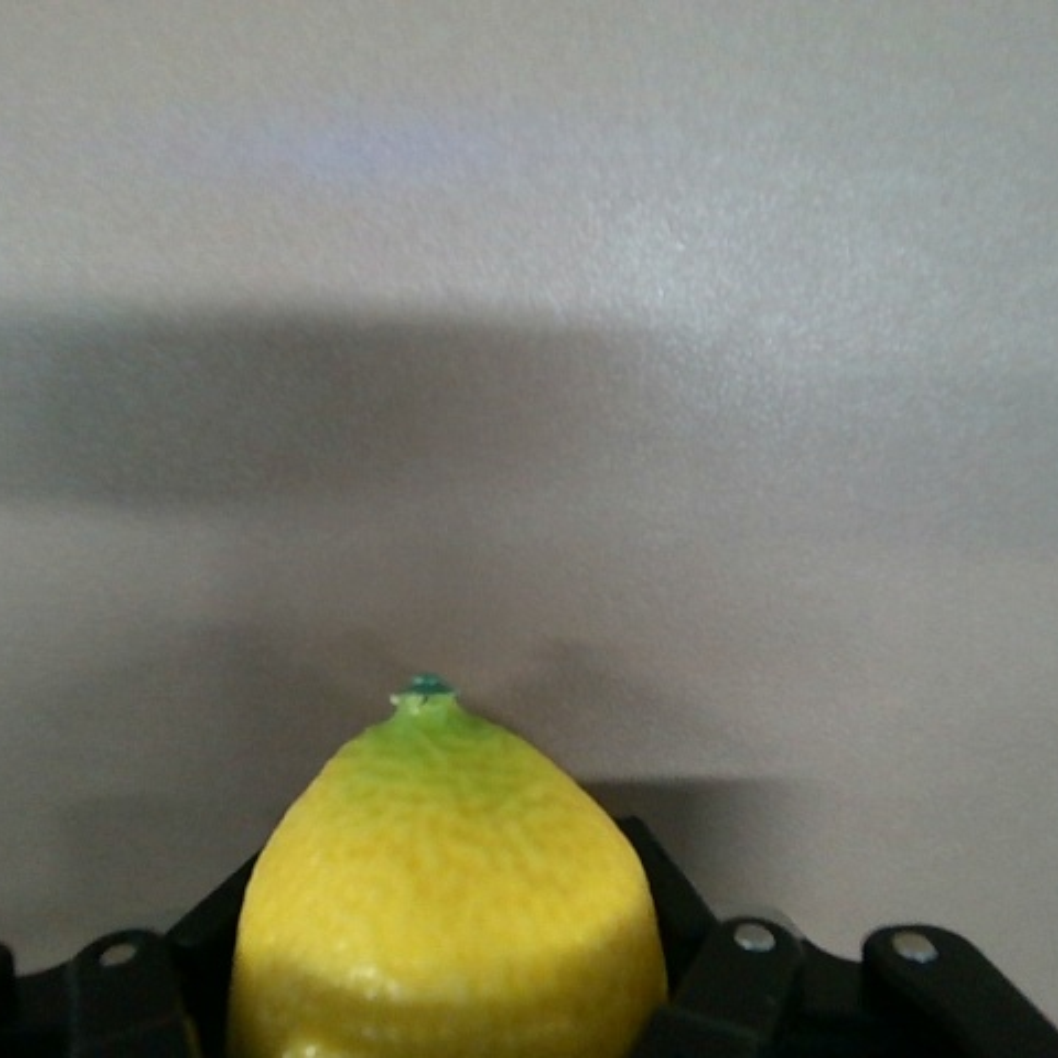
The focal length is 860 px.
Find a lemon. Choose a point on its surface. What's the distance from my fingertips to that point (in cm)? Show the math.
Where the fingertips would meet: at (466, 843), depth ≈ 16.4 cm
Lemon: at (446, 904), depth ≈ 9.6 cm
Ahead = object depth − fingertip depth = 9.6 − 16.4 = -6.8 cm
Right of the fingertips ≈ 0.2 cm
Down from the fingertips ≈ -1.8 cm
Straight-line distance = √(ahead² + right² + down²) = √((-6.8)² + 0.2² + (-1.8)²) = 7.0 cm
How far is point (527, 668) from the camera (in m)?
0.151
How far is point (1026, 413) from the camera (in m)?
0.142
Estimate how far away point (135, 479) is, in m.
0.143
